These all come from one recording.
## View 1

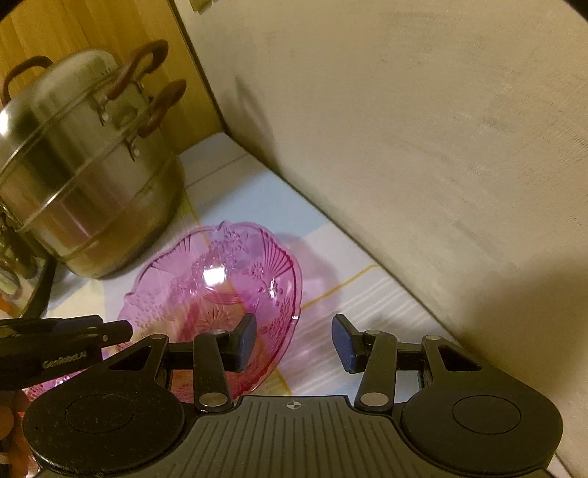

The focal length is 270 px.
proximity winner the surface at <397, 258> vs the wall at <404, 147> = wall at <404, 147>
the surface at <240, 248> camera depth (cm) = 25.4
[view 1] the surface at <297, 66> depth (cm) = 17.1
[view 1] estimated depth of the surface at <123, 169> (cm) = 26.0
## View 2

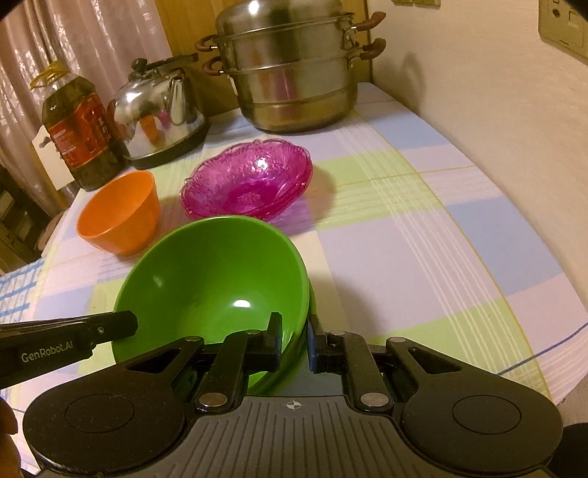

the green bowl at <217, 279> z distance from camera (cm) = 20.8
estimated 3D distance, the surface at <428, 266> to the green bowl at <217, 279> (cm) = 21.7
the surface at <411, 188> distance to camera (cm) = 35.3
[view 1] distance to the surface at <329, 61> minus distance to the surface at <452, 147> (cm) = 3.6
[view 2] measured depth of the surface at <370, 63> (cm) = 60.2
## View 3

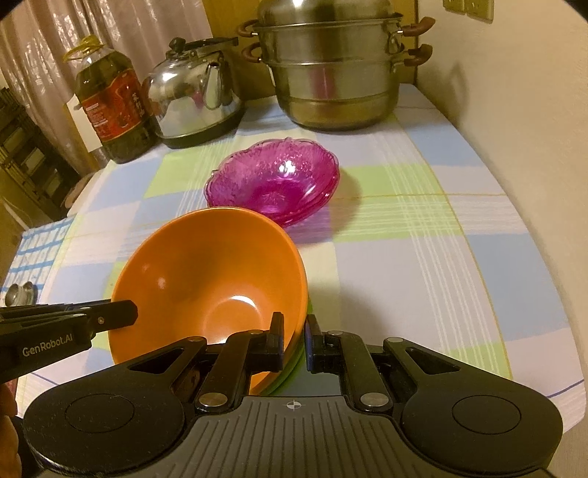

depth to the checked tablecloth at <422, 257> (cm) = 30.1
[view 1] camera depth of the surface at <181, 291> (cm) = 26.7
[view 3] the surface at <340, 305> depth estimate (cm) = 28.6
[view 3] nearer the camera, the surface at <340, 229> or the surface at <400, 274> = surface at <400, 274>
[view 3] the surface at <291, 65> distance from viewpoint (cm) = 39.1
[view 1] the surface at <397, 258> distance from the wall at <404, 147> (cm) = 10.3
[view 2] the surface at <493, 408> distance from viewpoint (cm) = 4.5
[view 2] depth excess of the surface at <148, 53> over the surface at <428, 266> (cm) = 76.7
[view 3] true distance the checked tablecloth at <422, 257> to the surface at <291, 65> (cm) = 37.4
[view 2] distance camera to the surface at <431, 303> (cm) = 24.8
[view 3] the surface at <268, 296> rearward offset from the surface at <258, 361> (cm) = 10.5
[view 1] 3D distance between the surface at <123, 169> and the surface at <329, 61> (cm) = 24.8
